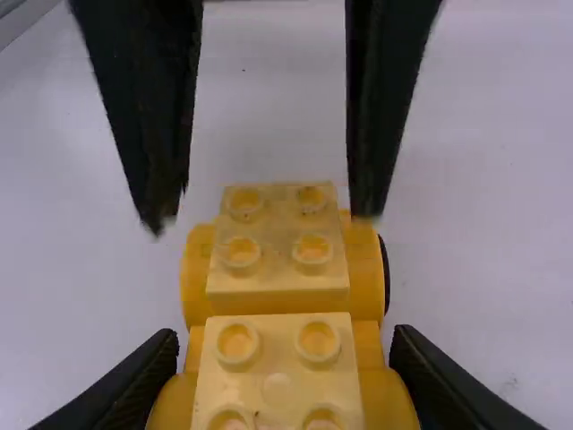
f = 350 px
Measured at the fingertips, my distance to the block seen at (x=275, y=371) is 2.5 cm.
